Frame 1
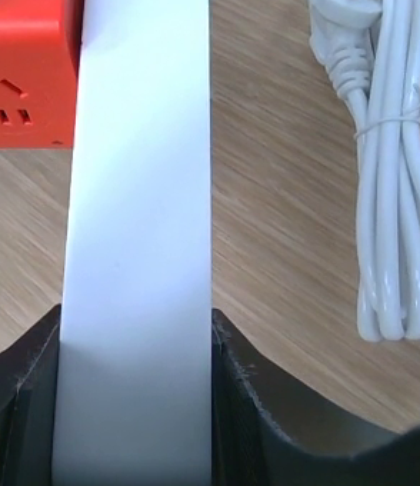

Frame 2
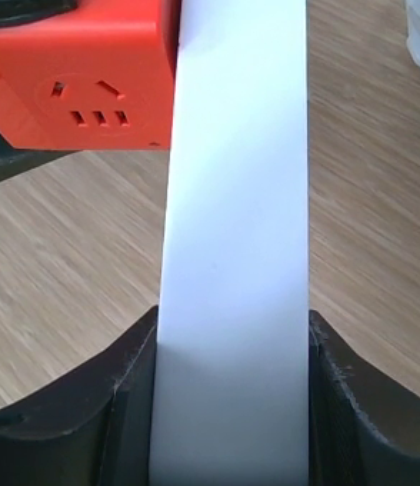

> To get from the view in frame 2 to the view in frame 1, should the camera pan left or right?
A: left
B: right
B
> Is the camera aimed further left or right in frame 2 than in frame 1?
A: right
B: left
B
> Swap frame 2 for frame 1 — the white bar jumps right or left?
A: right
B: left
B
